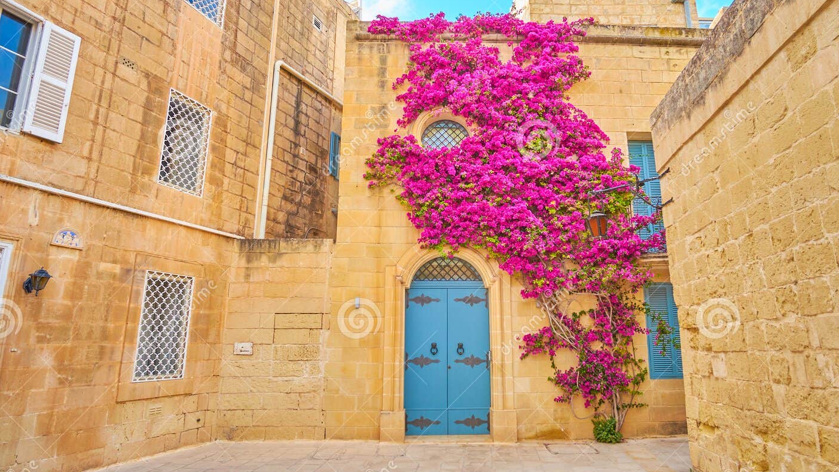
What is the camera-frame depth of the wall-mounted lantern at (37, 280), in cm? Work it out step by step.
Edges: (44, 269), (28, 293)
Real span across the view ≈ 31.1 cm
Apparent span = √((44 − 28)² + (293 − 269)²) = 29 px
Focal length ≈ 470 px
Distance = focal length × real span ÷ apparent span = 470 × 31.1 ÷ 29 = 504.0 cm
